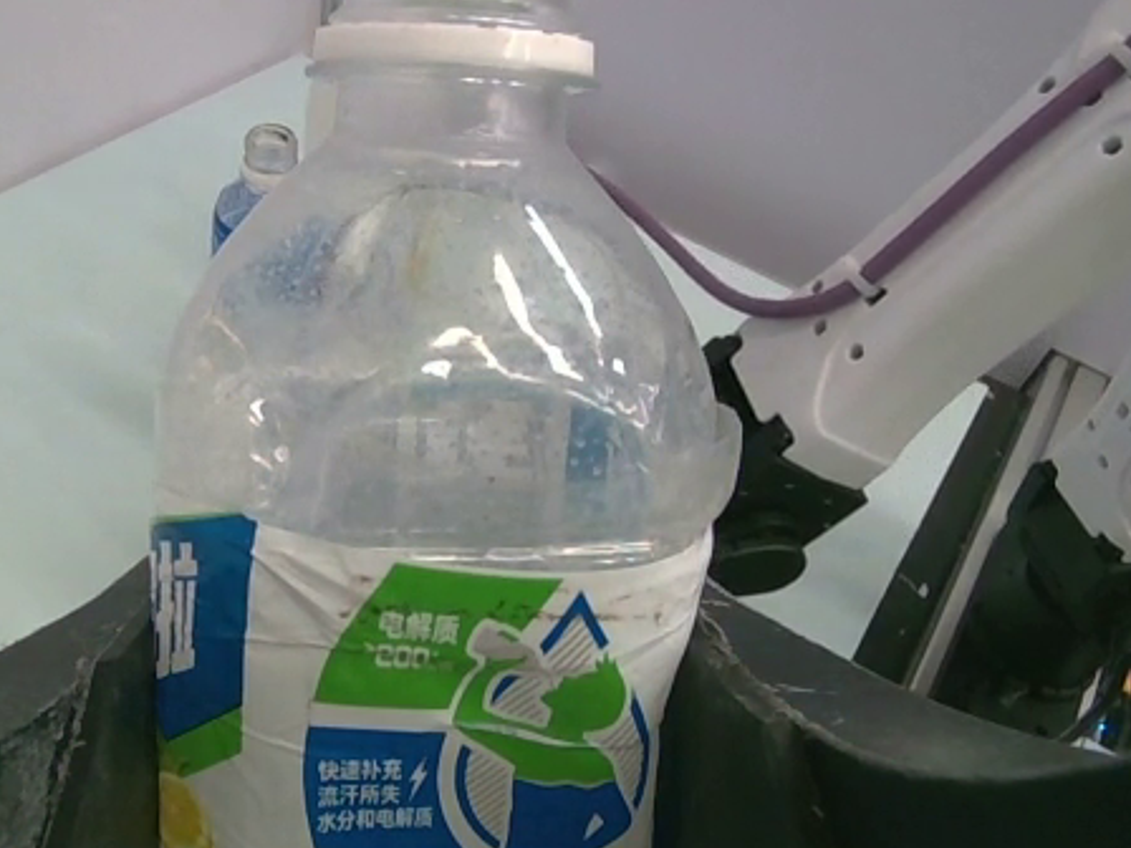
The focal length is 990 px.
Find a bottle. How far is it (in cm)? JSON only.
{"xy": [425, 617], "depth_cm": 9.1}
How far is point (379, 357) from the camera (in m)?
0.093
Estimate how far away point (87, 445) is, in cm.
61.0
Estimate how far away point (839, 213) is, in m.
0.813
